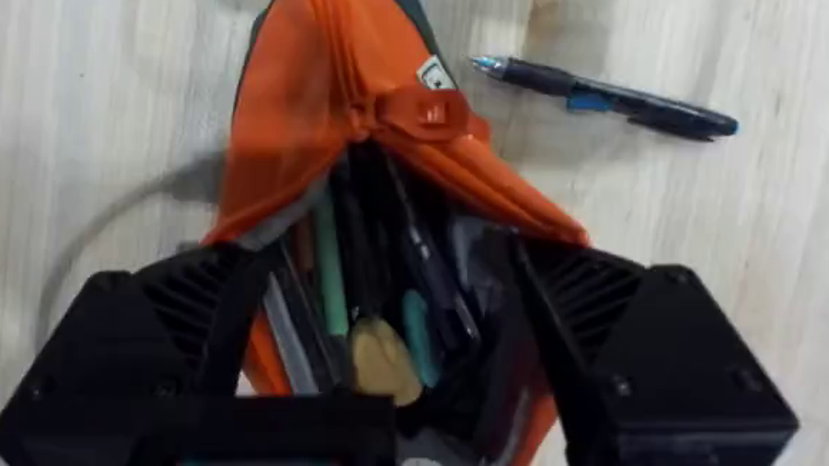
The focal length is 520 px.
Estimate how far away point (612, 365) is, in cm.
11.6
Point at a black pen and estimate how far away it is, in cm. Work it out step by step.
Pixel: (603, 95)
Endpoints: (473, 64), (731, 134)
Size in pixels = √((731 - 473)² + (134 - 64)²) = 267 px
True size ≈ 14.0 cm
Distance = focal length × true size / size in pixels = 520 × 14.0 / 267 = 27.3 cm
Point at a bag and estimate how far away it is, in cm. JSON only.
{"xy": [310, 80], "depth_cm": 19.7}
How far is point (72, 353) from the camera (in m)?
0.118
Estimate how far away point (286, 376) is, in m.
0.226
